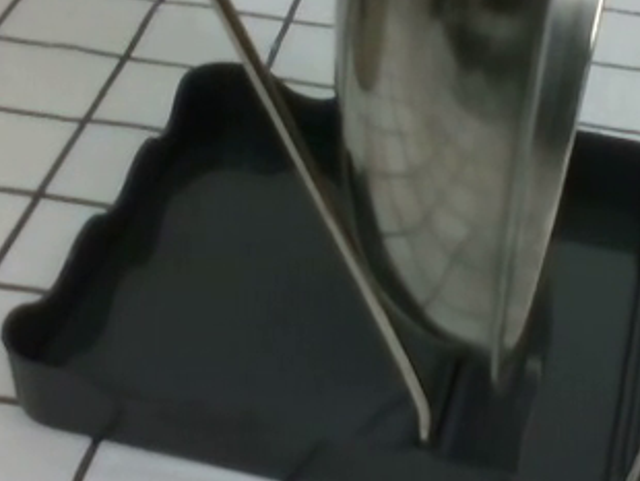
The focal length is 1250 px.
How far into the scene is the surface at column 494, row 455, counting from the camera? No need to be exact. The surface at column 494, row 455 sits about 0.31 meters away.
Is there a pot lid in this image? yes
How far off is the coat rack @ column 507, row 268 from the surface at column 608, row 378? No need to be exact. I can't answer that: there isn't a coat rack in the photo.
At which pixel can you see the rack, and how far away, in m? column 234, row 308, 0.35 meters
